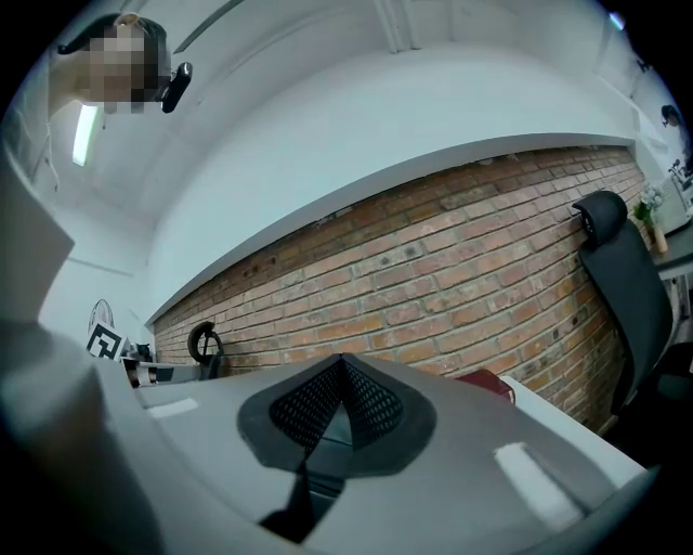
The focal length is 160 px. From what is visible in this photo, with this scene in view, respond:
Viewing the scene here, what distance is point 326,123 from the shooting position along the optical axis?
0.517 meters

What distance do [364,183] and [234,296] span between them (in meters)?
0.782

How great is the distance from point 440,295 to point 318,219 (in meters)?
0.483

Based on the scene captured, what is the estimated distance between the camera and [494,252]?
0.394 m

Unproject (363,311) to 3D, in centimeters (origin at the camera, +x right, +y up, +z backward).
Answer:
(5.4, -11.6, -50.1)

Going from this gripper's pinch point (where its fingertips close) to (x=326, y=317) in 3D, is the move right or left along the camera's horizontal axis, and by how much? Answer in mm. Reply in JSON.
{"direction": "left", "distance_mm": 59}

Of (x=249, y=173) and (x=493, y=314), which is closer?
(x=493, y=314)

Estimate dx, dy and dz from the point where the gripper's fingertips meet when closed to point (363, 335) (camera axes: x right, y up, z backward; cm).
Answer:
(6.0, -13.5, -38.0)

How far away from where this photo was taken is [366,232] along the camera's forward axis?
1.809ft

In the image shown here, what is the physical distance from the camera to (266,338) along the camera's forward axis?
0.609 metres

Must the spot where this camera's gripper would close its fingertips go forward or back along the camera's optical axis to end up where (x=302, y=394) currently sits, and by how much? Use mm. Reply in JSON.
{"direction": "back", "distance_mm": 38}

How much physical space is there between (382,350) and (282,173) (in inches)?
28.56

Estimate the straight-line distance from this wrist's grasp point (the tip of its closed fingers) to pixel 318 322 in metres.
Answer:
0.462

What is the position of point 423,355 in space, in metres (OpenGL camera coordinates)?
(0.222, -0.229, -0.413)

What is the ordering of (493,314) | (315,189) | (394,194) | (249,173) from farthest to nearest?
(249,173)
(394,194)
(315,189)
(493,314)

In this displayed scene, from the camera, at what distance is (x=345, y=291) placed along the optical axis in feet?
1.758

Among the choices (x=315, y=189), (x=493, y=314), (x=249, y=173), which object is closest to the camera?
(x=493, y=314)

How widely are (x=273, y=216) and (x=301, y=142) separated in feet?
1.101

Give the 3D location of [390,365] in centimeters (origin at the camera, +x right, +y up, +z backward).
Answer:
(2.7, -5.5, -9.0)

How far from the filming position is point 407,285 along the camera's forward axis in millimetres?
471

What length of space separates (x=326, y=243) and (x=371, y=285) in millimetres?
234

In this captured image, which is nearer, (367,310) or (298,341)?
(367,310)

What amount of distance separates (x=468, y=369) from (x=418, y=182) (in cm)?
62.6

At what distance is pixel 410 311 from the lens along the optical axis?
1.484 ft

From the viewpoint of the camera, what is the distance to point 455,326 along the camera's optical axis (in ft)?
1.311

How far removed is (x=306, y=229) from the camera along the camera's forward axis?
0.644 metres

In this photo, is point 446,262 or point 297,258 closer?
point 446,262
